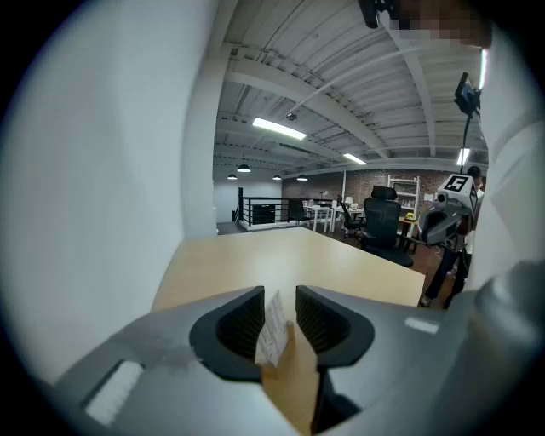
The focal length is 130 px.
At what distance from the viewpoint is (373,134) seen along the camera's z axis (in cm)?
237.7

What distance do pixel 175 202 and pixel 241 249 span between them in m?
0.51

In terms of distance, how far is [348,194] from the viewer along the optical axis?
15.083ft

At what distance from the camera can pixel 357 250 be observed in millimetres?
707

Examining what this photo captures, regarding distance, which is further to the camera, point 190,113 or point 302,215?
point 302,215

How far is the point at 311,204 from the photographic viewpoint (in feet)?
11.48

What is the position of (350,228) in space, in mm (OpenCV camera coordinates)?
(1761, 219, 2741)

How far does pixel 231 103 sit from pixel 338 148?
11.745ft

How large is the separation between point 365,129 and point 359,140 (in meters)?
0.87

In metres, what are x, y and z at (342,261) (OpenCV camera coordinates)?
(0.338, 0.212, 0.580)

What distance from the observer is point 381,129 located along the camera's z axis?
2136 mm

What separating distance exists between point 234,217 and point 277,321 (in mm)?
5249

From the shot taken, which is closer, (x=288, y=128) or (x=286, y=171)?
(x=288, y=128)

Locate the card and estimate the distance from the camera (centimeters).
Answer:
(274, 328), 15.8 centimeters

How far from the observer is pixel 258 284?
414mm

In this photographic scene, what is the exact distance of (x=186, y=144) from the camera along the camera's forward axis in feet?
2.88

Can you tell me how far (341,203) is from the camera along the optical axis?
2838mm

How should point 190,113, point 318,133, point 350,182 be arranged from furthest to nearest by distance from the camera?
1. point 350,182
2. point 318,133
3. point 190,113
